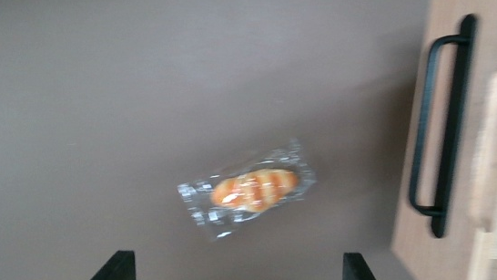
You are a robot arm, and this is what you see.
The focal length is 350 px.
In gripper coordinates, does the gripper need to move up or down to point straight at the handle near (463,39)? up
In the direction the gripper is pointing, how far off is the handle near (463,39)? 17.3cm
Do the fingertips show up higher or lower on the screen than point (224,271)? higher
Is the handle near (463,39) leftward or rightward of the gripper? right
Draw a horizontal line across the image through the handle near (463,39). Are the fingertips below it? yes
